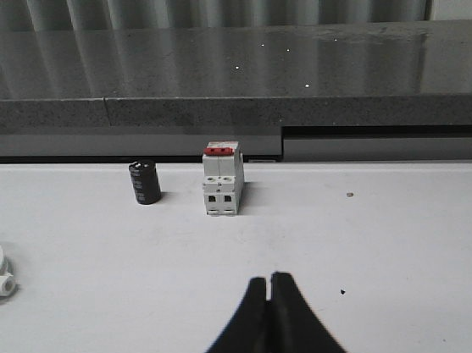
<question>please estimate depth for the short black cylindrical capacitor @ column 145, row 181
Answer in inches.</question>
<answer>19.0 inches</answer>
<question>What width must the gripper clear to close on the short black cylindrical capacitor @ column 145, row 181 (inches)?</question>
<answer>1.1 inches</answer>
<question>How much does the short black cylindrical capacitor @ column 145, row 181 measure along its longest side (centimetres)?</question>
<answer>5.3 centimetres</answer>
